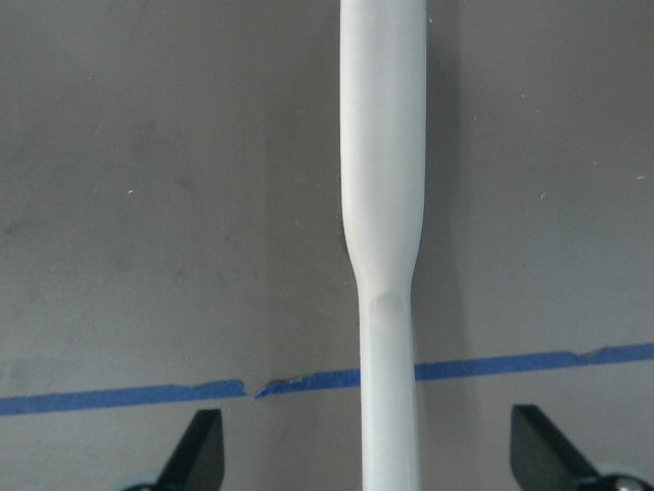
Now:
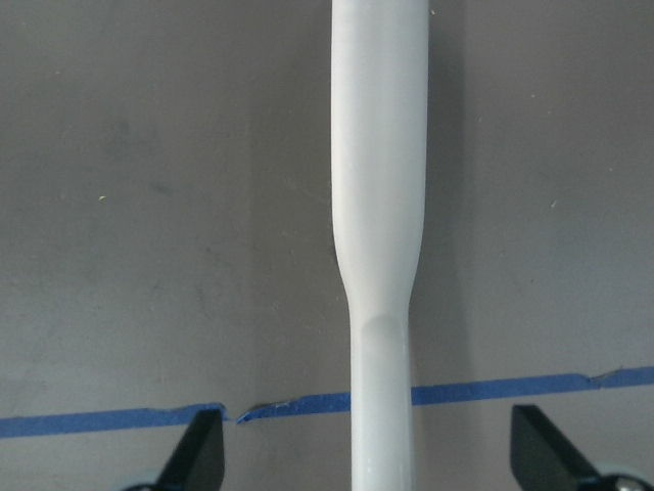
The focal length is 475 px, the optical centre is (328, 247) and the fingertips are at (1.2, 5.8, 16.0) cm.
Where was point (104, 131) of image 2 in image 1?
[132, 131]
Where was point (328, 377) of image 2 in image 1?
[338, 356]
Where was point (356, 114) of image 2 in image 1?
[362, 113]
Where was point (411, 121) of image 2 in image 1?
[411, 119]
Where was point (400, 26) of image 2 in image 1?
[400, 34]
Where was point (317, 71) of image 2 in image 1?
[325, 75]
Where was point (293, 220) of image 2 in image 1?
[305, 211]
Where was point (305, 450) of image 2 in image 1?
[317, 422]
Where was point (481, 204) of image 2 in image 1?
[476, 195]
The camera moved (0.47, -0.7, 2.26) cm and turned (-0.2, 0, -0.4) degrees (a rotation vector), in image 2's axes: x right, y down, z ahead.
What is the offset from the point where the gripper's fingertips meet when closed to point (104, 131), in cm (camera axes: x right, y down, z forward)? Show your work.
Match in image 1: (132, 131)
Lens distortion: small
Without the rotation = (132, 131) rotated by (0.2, 0, 0.4) degrees = (133, 128)
Parallax in x = 133 - 104 = 29 px
Pixels from centre = 133 - 328 = -195 px
Depth = (focal length * move right - pixels from centre * move ahead) / parallax = (475 * 0.47 - (-195) * 2.26) / 29 = (223.25 - (-440.7)) / 29 = 663.95 / 29 = 22.9 cm
Right of the camera = (x - centre x) * depth / focal length = (104 - 328) * 22.9 / 475 = -10.8 cm
Down from the camera = (y - centre y) * depth / focal length = (131 - 247) * 22.9 / 475 = -5.6 cm
Offset = (right, down, depth) - fingertips = (-10.8, -5.6, 22.9) - (1.2, 5.8, 16.0) = (-12.0, -11.4, 6.9) cm
Between the fingers? no
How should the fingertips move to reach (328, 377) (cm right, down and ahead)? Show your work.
Match in image 1: (338, 356)
Lens distortion: small
Without the rotation = (338, 356) rotated by (0.2, 0, 0.4) degrees = (337, 354)
Parallax in y = 354 - 377 = -23 px
Pixels from centre = 354 - 247 = 107 px
Depth = (focal length * move down - pixels from centre * move ahead) / parallax = (475 * (-0.7) - 107 * 2.26) / (-23) = (-332.5 - 241.82) / (-23) = -574.32 / (-23) = 25.0 cm
Right of the camera = (x - centre x) * depth / focal length = (328 - 328) * 25.0 / 475 = 0.0 cm
Down from the camera = (y - centre y) * depth / focal length = (377 - 247) * 25.0 / 475 = 6.8 cm
Offset = (right, down, depth) - fingertips = (0.0, 6.8, 25.0) - (1.2, 5.8, 16.0) = (-1.2, 1.0, 9.0) cm
Between the fingers? no
